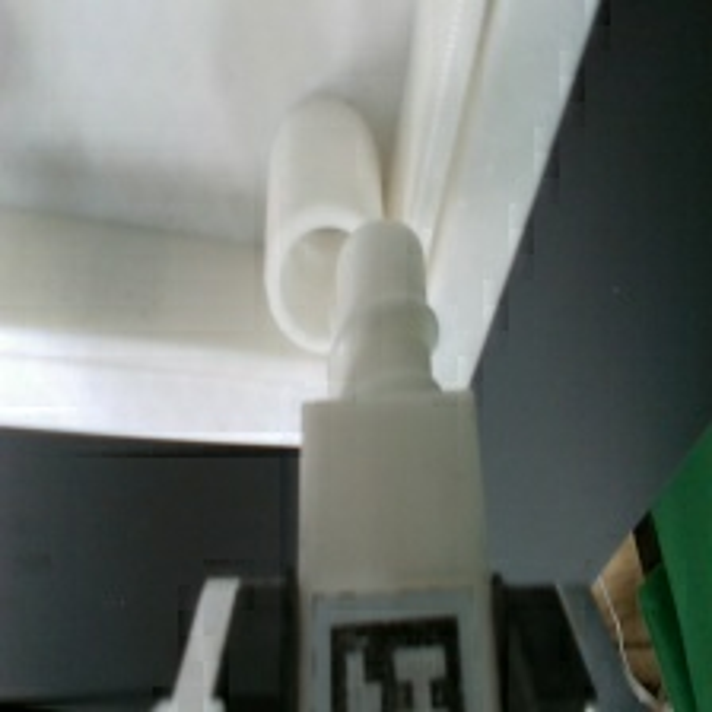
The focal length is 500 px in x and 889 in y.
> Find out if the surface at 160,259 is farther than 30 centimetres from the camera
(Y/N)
N
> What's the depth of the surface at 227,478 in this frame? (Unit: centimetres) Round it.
23 centimetres
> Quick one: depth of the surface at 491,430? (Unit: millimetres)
227 millimetres
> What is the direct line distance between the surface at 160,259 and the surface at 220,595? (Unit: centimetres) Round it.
9 centimetres
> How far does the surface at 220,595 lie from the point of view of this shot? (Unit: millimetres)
80 millimetres
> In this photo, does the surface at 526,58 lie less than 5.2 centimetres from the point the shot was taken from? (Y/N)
N
